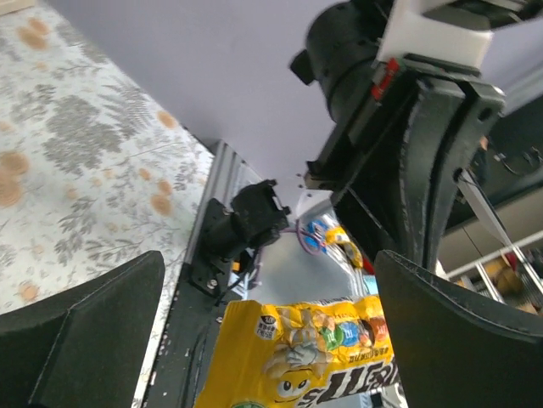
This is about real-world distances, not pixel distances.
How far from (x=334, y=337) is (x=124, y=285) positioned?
0.10 m

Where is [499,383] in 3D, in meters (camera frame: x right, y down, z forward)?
(0.043, 0.034, 0.067)

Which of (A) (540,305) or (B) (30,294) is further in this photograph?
(A) (540,305)

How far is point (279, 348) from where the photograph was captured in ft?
0.48

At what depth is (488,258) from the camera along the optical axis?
4.06 m

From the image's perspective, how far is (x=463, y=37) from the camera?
171mm

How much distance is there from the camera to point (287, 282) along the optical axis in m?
0.73

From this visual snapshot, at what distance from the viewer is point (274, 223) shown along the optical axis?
51.7cm

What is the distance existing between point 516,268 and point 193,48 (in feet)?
14.15

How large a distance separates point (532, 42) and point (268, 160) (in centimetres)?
58.2

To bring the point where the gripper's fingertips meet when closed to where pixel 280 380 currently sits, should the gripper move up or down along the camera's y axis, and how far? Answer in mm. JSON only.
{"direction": "down", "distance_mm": 50}

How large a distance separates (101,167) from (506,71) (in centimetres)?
77.7

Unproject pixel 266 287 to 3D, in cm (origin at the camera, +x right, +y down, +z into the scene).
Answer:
(-0.8, 15.3, 66.8)

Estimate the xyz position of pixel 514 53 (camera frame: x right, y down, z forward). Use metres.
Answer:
(0.478, -0.295, 0.707)

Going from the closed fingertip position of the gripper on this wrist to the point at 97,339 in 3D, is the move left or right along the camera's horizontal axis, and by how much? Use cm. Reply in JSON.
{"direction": "left", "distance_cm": 4.4}

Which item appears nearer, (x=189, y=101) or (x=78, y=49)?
(x=78, y=49)

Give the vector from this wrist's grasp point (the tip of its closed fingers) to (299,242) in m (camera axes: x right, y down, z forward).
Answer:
(0.068, 0.072, 0.724)

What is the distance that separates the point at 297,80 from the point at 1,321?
2.460ft

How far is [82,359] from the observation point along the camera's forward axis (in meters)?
0.09

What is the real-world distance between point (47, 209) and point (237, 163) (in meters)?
0.47

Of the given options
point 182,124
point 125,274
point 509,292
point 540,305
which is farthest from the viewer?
point 509,292

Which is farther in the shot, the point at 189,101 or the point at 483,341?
the point at 189,101

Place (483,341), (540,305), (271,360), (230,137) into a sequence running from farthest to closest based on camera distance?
(540,305) > (230,137) > (271,360) > (483,341)

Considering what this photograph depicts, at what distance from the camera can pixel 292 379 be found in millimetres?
145

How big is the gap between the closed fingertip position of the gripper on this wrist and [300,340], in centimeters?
3.8

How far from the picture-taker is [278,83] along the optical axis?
2.512 feet

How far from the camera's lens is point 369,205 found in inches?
8.37
